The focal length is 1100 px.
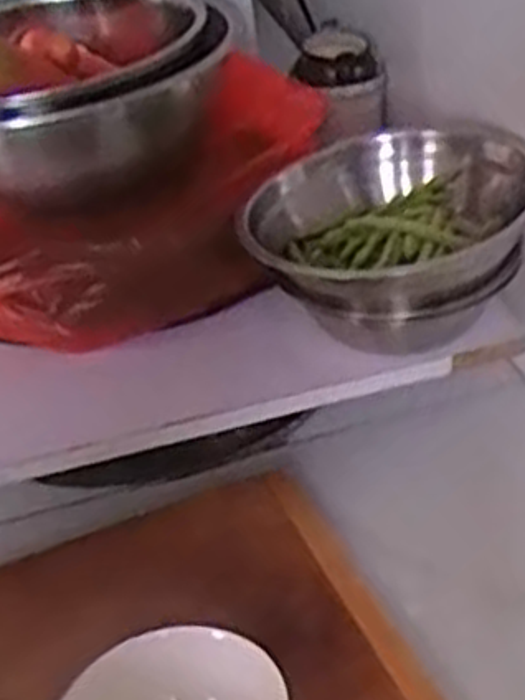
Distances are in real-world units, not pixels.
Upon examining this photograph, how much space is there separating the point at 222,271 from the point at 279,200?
0.07m

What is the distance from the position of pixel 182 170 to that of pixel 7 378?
0.727ft

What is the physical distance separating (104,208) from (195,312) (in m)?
0.11

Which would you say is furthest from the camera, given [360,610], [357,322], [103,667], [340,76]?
[340,76]

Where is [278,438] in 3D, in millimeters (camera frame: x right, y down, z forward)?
(14, 74, 925)

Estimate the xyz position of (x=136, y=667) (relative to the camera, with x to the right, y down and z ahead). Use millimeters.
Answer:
(-72, 183, 639)

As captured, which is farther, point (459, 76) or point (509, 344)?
point (459, 76)

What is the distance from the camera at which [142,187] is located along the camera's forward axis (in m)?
0.91

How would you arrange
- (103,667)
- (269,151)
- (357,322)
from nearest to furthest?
(103,667)
(357,322)
(269,151)

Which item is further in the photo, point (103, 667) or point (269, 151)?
point (269, 151)

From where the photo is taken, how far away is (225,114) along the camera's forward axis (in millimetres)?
906

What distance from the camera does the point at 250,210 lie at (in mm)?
865

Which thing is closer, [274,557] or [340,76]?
[274,557]

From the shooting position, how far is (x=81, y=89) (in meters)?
0.80

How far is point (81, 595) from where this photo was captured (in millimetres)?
760

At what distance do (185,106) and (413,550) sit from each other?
0.41m

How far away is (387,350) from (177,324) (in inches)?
7.51

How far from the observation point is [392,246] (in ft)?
2.71

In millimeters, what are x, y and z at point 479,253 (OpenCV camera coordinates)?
(152, -68, 761)

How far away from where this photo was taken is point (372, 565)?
91.9 centimetres

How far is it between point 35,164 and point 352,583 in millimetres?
380

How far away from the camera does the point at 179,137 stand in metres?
0.89

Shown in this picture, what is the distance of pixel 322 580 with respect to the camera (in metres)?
0.76
